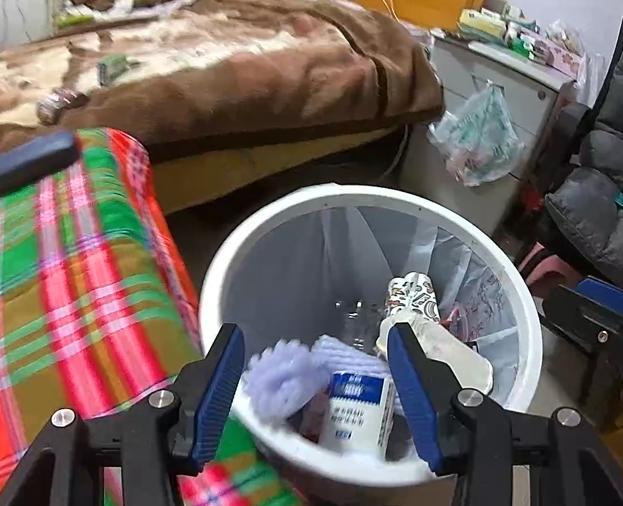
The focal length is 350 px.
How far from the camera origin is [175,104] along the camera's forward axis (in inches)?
21.73

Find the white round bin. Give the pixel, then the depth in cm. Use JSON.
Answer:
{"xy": [521, 297], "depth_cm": 22.8}

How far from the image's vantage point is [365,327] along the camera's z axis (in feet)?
1.029

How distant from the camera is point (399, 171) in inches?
44.58

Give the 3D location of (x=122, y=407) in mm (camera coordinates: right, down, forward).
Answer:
(-103, 85, 156)

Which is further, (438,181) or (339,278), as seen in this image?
(438,181)

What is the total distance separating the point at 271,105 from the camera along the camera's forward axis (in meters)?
0.658

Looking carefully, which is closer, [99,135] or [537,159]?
[99,135]

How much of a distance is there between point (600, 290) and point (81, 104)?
81.9 centimetres

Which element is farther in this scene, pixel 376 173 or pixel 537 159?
pixel 376 173

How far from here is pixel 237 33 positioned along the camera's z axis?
3.201 feet

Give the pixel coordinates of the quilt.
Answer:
(11, 297)

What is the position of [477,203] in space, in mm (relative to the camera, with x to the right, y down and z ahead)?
(501, -146, 959)

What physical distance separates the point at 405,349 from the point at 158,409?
71 mm

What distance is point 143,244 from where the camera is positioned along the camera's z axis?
25.3 cm

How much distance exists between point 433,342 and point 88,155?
1.255ft

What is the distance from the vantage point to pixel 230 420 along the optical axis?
6.54 inches

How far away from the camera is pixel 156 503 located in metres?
0.047

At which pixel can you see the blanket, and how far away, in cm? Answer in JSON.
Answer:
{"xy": [237, 81], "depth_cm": 61.3}

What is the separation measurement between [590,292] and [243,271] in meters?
0.227
